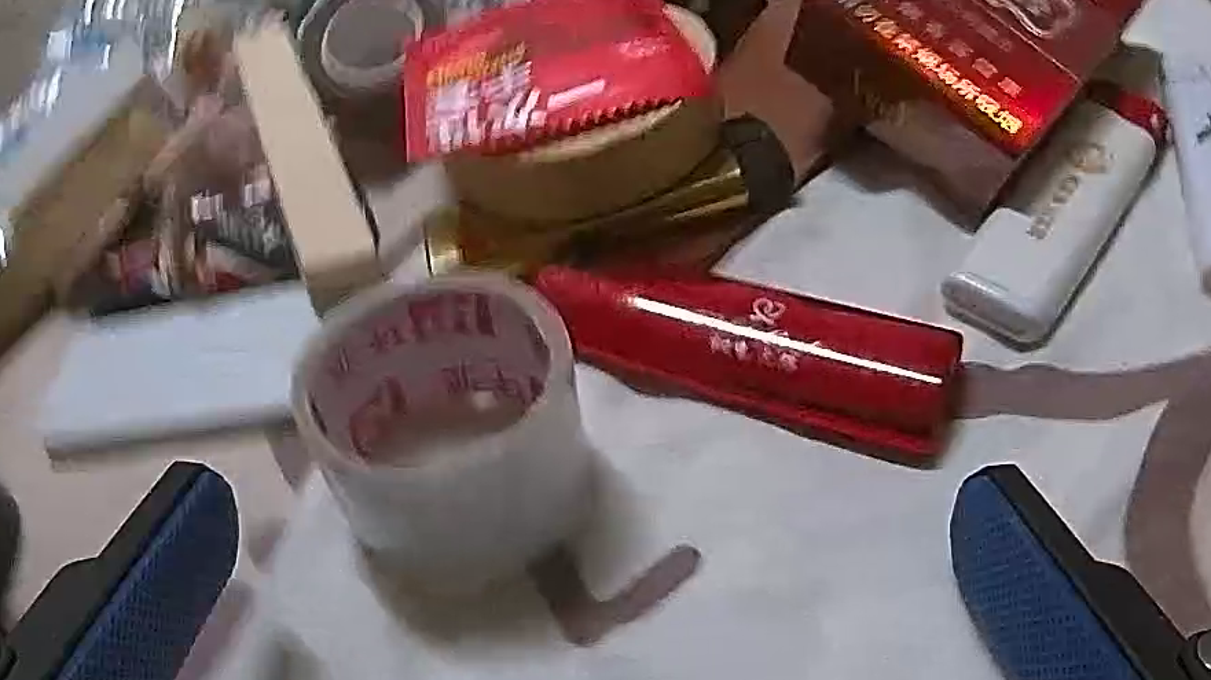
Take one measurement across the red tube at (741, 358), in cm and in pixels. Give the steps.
Actual size ~ 2.3 cm
Edges: (729, 410), (760, 285)
Apparent size = sqrt((760 - 729)**2 + (410 - 285)**2) = 129 px
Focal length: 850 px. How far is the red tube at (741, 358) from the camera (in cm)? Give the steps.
Distance from the camera = focal length * actual size / apparent size = 850 * 2.3 / 129 = 15.2 cm
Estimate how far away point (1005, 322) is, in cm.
13.7
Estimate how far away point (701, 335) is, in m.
0.15
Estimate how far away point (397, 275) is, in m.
0.19
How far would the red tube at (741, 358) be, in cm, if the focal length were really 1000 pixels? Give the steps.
Distance from the camera = focal length * actual size / apparent size = 1000 * 2.3 / 129 = 17.8 cm
